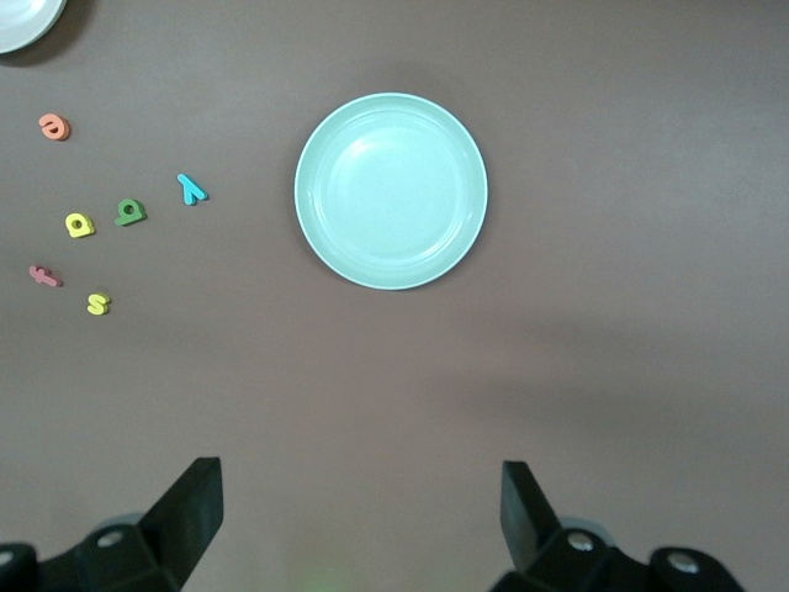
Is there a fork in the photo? No, there is no fork in the photo.
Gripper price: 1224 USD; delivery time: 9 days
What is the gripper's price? The gripper's price is 1224 USD.
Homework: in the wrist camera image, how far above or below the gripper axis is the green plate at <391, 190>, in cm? Up by 13.3 centimeters.
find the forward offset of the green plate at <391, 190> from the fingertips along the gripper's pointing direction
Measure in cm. 36.3 centimeters.
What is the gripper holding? The gripper isn't holding anything.
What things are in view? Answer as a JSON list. ["turquoise plate", "partly visible white plate", "orange letter", "blue letter", "green letter", "two yellow letters", "pink letter", "black gripper fingers"]
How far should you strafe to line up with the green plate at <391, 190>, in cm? Right by 0.8 centimeters.
